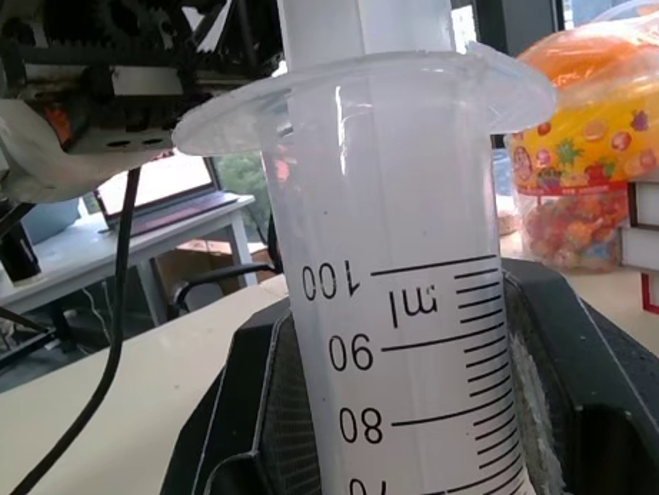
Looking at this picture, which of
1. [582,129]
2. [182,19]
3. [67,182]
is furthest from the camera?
[582,129]

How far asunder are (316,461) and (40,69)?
0.119m

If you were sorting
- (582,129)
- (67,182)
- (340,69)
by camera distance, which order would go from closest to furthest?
(340,69), (67,182), (582,129)

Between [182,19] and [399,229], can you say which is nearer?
[399,229]

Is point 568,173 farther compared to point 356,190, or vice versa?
point 568,173

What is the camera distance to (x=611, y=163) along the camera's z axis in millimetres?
438

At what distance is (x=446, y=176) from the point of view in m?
0.077

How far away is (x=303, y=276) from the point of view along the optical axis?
8.1 cm

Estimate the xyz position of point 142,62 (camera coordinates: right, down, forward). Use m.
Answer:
(-0.048, -0.048, 0.150)

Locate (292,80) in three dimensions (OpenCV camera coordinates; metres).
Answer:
(-0.005, -0.022, 0.077)

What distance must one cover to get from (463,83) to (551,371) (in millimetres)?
40

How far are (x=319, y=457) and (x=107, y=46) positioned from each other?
11.5cm

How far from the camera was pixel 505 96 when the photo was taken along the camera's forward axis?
0.088 meters

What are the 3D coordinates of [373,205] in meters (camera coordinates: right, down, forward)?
(0.006, -0.006, 0.076)

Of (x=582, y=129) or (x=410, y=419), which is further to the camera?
(x=582, y=129)

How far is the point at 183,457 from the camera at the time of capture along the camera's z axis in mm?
64

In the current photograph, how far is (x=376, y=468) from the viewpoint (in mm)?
78

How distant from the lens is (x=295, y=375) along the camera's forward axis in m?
0.083

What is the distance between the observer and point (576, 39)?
0.469 meters

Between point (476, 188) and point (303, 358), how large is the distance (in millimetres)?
35

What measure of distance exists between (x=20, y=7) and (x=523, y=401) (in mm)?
135

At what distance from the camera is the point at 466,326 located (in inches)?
2.99

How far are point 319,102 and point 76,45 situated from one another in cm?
9.5
